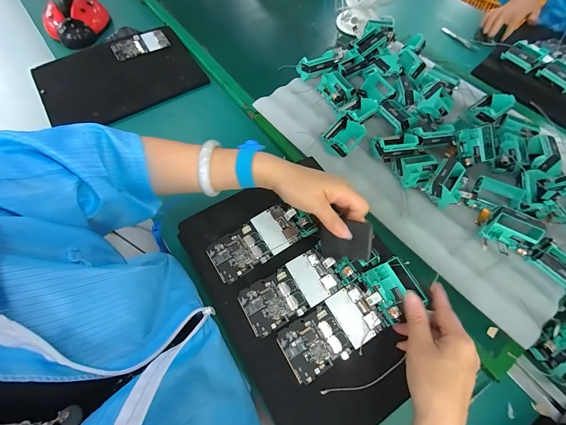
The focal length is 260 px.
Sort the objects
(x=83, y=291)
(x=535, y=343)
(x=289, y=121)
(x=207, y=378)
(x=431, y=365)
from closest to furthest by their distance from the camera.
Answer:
(x=83, y=291)
(x=431, y=365)
(x=207, y=378)
(x=535, y=343)
(x=289, y=121)

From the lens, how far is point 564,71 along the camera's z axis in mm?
534

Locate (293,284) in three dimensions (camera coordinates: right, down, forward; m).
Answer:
(0.014, 0.097, 0.355)

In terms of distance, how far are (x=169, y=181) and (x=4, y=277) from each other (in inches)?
7.00

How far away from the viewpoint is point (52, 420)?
171 millimetres

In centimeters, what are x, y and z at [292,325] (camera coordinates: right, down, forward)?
(1.2, 14.2, 33.4)

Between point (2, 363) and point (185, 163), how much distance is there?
224 millimetres

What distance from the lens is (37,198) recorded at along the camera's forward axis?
222 mm

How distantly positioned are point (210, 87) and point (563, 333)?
746 mm

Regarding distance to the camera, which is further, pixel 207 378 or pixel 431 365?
pixel 207 378

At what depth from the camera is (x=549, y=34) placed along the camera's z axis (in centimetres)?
61.6

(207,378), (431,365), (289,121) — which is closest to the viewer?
(431,365)

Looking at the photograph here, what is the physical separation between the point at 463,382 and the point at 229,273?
27.5 centimetres

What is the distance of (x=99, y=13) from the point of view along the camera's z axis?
0.65 meters

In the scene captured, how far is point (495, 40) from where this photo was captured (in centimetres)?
66.2

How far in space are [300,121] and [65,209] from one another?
41.9 cm

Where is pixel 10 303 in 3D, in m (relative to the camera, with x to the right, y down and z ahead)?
(-0.181, 0.060, 0.176)

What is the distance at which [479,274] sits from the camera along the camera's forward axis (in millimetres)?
407

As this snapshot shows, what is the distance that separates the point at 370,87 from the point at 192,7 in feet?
1.74

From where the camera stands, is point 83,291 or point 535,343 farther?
point 535,343

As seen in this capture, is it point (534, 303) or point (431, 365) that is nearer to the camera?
point (431, 365)

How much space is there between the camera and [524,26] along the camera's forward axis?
0.63 meters

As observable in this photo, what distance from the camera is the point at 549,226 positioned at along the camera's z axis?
1.428ft
